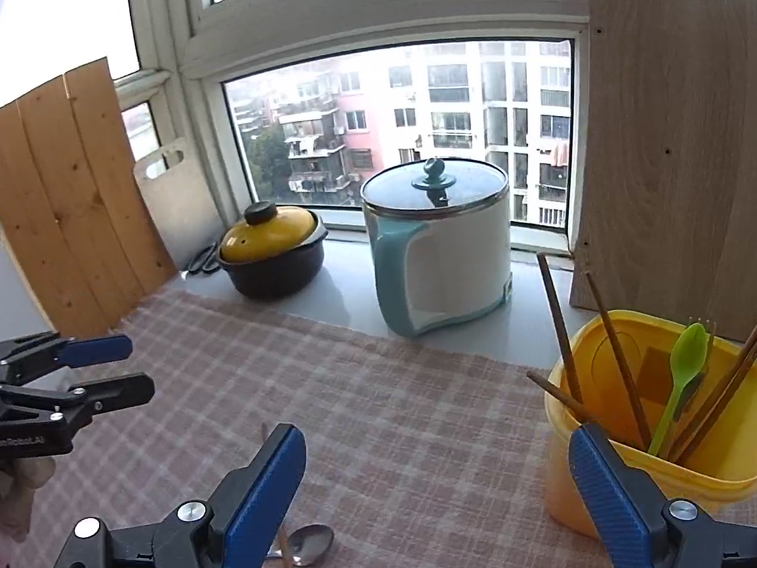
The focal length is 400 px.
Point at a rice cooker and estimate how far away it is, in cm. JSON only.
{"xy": [436, 216], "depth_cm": 38.0}
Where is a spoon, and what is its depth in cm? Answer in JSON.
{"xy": [308, 545], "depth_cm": 27.8}
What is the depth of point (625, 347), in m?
0.263
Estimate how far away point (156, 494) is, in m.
0.309
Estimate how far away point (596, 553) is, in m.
0.255
